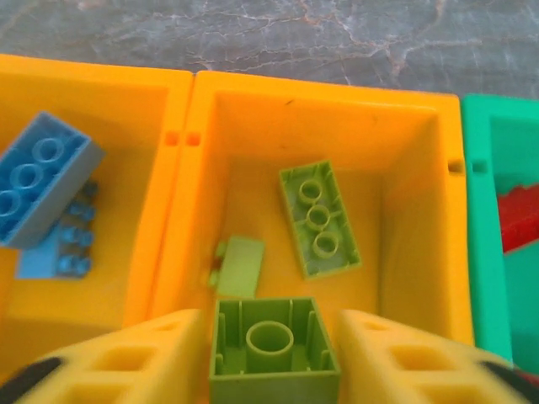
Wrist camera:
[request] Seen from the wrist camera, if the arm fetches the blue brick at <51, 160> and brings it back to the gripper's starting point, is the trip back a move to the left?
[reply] no
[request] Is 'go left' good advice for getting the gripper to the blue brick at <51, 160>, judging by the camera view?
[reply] yes
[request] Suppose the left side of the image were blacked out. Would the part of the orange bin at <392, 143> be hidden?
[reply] no
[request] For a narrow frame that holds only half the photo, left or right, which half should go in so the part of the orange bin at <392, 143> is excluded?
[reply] left
